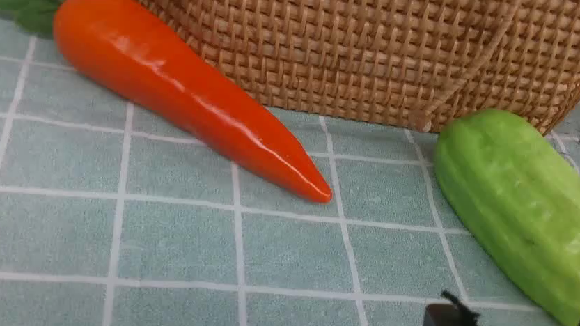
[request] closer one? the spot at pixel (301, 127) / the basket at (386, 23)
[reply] Going with the basket at (386, 23).
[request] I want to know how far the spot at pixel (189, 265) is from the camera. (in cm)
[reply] I'd say 25.0 centimeters.
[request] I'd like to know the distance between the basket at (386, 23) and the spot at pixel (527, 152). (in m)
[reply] I'd say 0.088 meters.
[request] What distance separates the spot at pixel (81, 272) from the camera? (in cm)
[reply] 23.5 centimeters, roughly.
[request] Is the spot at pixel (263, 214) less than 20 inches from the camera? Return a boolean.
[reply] True
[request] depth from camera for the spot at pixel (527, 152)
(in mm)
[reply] It's 291 millimeters away.
